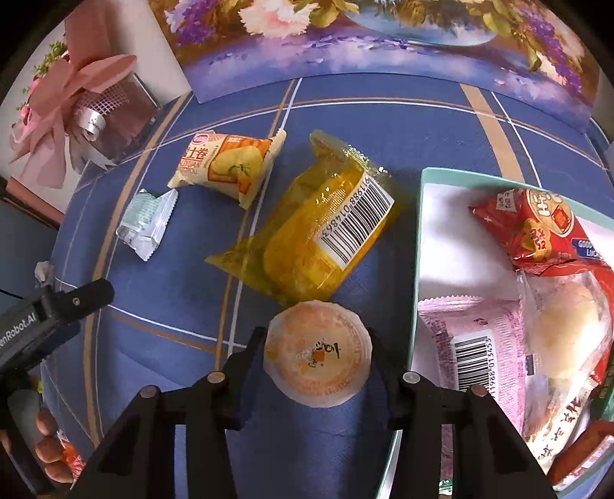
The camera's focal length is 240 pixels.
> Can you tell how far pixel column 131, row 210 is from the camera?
17.9 centimetres from the camera.
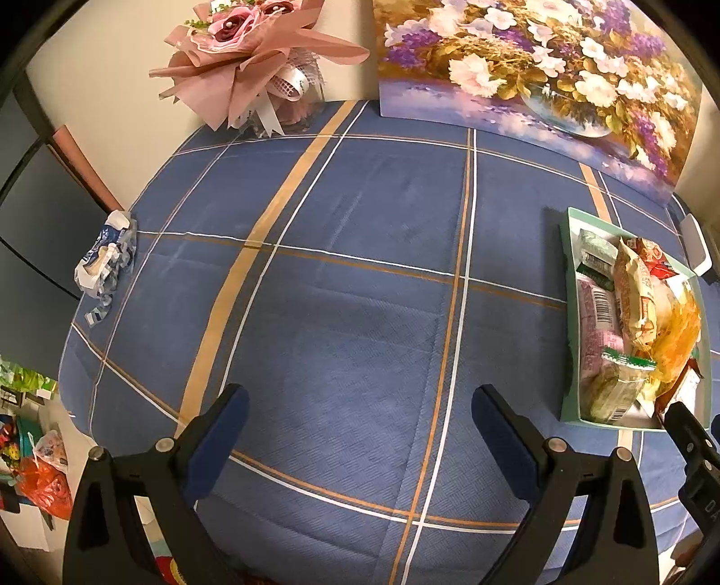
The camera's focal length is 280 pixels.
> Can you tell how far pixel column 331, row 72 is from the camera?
38.1 centimetres from the camera.
